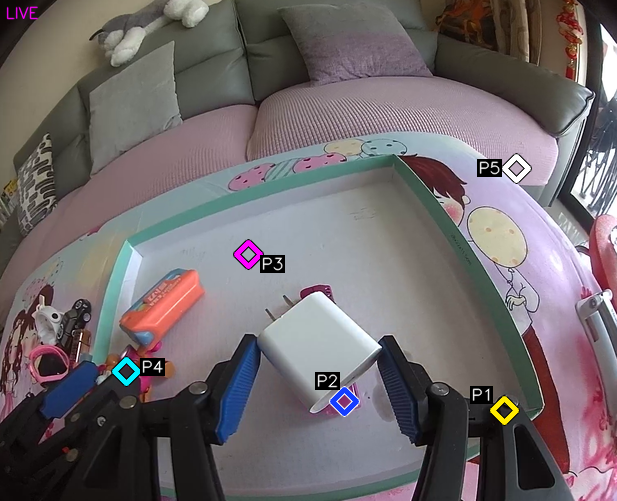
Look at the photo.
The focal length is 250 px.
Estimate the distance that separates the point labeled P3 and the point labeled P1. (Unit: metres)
0.199
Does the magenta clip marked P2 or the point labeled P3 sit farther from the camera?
point labeled P3
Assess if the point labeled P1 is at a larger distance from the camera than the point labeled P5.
nope
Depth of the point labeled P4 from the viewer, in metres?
0.095
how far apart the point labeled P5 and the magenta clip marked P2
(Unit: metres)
0.607
